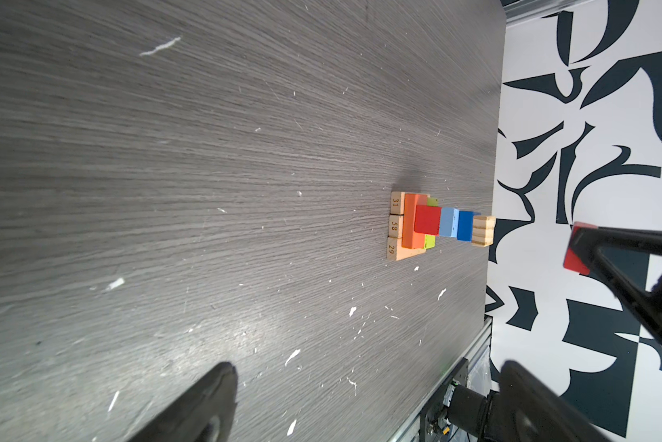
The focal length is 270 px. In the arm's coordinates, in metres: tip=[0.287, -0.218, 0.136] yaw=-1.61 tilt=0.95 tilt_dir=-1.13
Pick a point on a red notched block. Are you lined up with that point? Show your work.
Red notched block: pixel (428, 214)
Where the gripper would land if lowered straight down: (210, 299)
Offset right in the picture ~ 0.210 m
Offset up in the picture ~ 0.042 m
Picture right, in the arm's axes = (cos(yaw), sin(yaw)) = (cos(-1.61), sin(-1.61)) = (-0.039, -0.999)
Picture up, in the arm's axes = (-sin(yaw), cos(yaw)) = (0.999, -0.039)
Move = offset right * picture right + offset up * picture up = 0.210 * (-0.039, -0.999) + 0.042 * (0.999, -0.039) = (0.034, -0.211) m
Goal = tip + move = (0.287, -0.218) + (0.034, -0.211) = (0.321, -0.429) m
Length of the move = sqrt(0.034**2 + (-0.211)**2) = 0.214 m
Lined up (within 0.02 m)? 0.214 >= 0.02, so no
